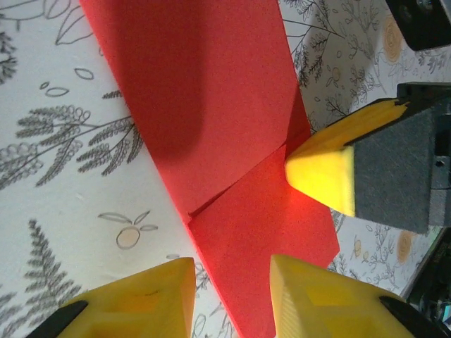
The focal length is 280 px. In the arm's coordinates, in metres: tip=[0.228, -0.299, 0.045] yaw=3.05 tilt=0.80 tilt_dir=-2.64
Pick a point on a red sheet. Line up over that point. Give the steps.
Red sheet: at (202, 70)
Where the gripper would land: (186, 248)
Gap right in the image ≈ 0.007 m
Gap up in the image ≈ 0.075 m
Image right, in the arm's axes = (cos(yaw), sin(yaw)) = (cos(3.05), sin(3.05)) = (-0.996, 0.091)
Image up, in the arm's axes = (-sin(yaw), cos(yaw)) = (-0.091, -0.996)
Move = gap right * image right + gap up * image up = 0.007 * (-0.996, 0.091) + 0.075 * (-0.091, -0.996) = (-0.014, -0.074) m
Target = tip + move = (0.228, -0.299) + (-0.014, -0.074) = (0.214, -0.373) m
Distance to move = sqrt((-0.014)^2 + (-0.074)^2) = 0.075 m
Lined up before the move (within 0.02 m)? 0.075 >= 0.02, so no
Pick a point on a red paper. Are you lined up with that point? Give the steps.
Red paper: at (261, 218)
Where the gripper would land: (186, 248)
Gap right in the image ≈ 0.044 m
Gap up in the image ≈ 0.006 m
Image right, in the arm's axes = (cos(yaw), sin(yaw)) = (cos(3.05), sin(3.05)) = (-0.996, 0.091)
Image up, in the arm's axes = (-sin(yaw), cos(yaw)) = (-0.091, -0.996)
Move = gap right * image right + gap up * image up = 0.044 * (-0.996, 0.091) + 0.006 * (-0.091, -0.996) = (-0.044, -0.002) m
Target = tip + move = (0.228, -0.299) + (-0.044, -0.002) = (0.184, -0.301) m
Distance to move = sqrt((-0.044)^2 + (-0.002)^2) = 0.044 m
Lined up (within 0.02 m)? 0.044 >= 0.02, so no
